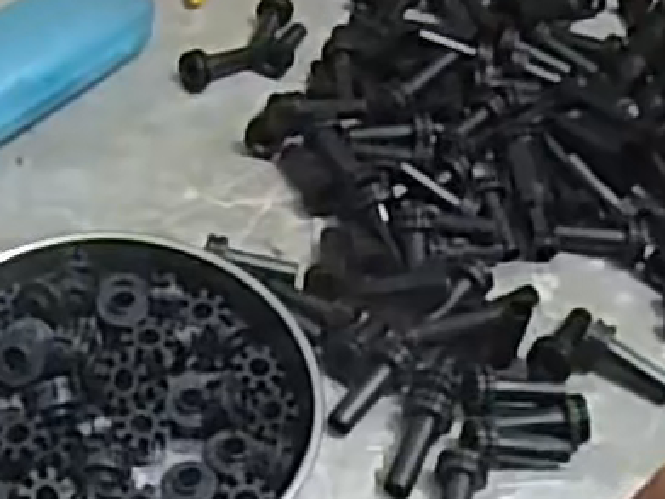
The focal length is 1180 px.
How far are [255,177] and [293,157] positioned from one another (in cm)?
1.9

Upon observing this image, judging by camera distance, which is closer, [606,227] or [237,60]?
[606,227]

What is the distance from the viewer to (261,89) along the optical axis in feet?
1.855

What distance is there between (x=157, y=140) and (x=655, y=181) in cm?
22.5

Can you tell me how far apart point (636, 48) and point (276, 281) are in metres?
0.254

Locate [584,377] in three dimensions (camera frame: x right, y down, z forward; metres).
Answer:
(0.095, 0.048, 0.458)

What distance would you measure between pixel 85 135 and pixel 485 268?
0.187 meters

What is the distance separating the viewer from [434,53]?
1.908 feet

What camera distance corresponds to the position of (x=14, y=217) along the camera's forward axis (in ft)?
1.580

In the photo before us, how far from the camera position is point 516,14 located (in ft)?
1.999

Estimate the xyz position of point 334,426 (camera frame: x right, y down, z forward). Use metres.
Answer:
(0.000, 0.062, 0.421)

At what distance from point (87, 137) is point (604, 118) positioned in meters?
0.237

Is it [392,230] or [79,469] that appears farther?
[392,230]

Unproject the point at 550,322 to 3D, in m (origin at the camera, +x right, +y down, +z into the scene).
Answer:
(0.087, 0.029, 0.480)

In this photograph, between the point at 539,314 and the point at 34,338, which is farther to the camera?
the point at 539,314

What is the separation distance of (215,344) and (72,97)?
0.170 m

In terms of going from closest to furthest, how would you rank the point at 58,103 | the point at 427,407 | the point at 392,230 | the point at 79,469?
the point at 79,469
the point at 427,407
the point at 392,230
the point at 58,103

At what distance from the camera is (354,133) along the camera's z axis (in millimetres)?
530

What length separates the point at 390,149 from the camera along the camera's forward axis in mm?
522

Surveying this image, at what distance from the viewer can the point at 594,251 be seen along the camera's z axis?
503 millimetres

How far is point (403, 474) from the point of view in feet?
1.334

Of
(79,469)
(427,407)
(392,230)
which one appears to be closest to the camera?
(79,469)

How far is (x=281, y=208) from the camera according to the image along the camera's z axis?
506mm
